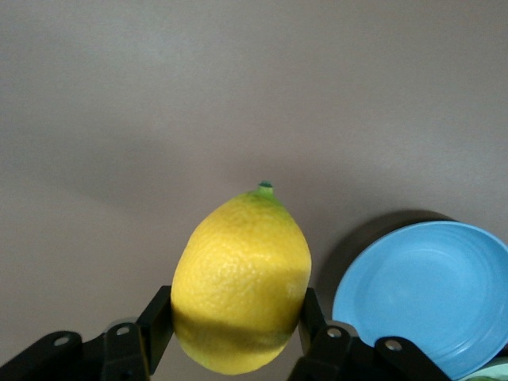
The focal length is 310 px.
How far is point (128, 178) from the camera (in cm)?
30.5
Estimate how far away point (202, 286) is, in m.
0.122
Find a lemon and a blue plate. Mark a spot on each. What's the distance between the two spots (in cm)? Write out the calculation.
Lemon: pixel (242, 273), depth ~ 11.8 cm
Blue plate: pixel (427, 285), depth ~ 33.0 cm
Gap in the image plane ~ 20.2 cm
Depth gap = 33.0 - 11.8 = 21.2 cm
Total distance = sqrt(gap in the image plane**2 + depth gap**2) = sqrt(20.2**2 + 21.2**2) = 29.3 cm
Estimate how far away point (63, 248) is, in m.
0.323
